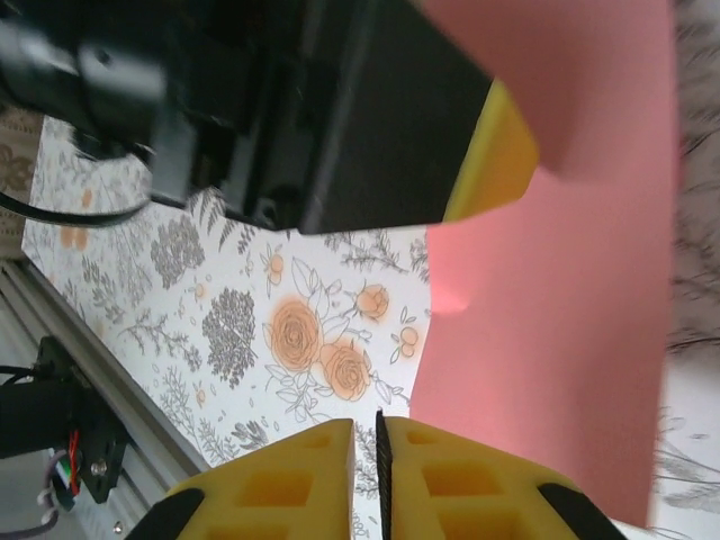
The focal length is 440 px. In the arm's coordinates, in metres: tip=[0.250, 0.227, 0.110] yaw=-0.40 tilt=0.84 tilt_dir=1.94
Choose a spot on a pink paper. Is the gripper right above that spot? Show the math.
Pink paper: pixel (541, 368)
Where the gripper would land: (521, 383)
Error right in the picture ≈ 0.008 m
Error up in the picture ≈ 0.006 m
Picture right, in the arm's axes = (cos(yaw), sin(yaw)) = (cos(-0.40), sin(-0.40)) = (0.921, -0.389)
Picture up, in the arm's axes = (-sin(yaw), cos(yaw)) = (0.389, 0.921)
Move = error right × picture right + error up × picture up = 0.008 × (0.921, -0.389) + 0.006 × (0.389, 0.921) = (0.010, 0.002) m
Target = tip + move = (0.250, 0.227) + (0.010, 0.002) = (0.260, 0.229) m
Length of the move = √(0.010² + 0.002²) = 0.010 m
Lined up (within 0.02 m)? 0.010 < 0.02, so yes
